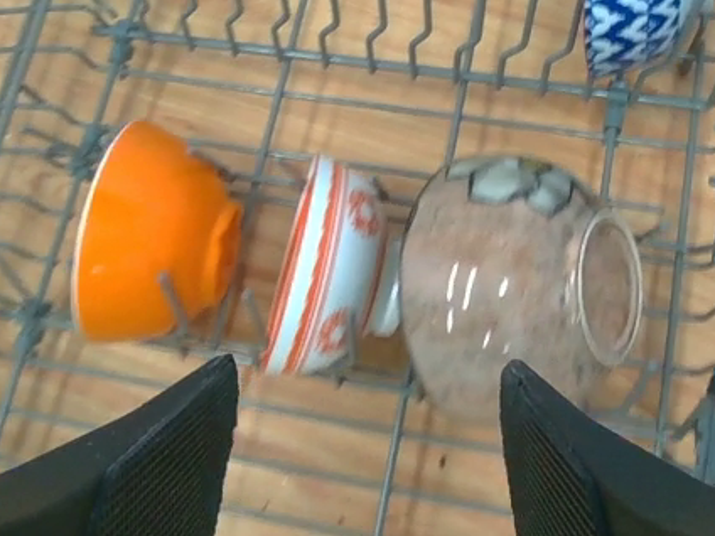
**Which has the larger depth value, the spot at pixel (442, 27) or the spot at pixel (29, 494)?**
spot at pixel (442, 27)

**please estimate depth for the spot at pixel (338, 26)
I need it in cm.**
49.0

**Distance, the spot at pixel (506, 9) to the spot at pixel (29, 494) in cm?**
46.3

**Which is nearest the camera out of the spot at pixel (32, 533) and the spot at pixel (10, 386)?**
spot at pixel (32, 533)

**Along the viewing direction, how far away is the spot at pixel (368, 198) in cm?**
34.3

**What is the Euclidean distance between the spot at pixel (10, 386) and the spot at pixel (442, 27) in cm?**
35.2

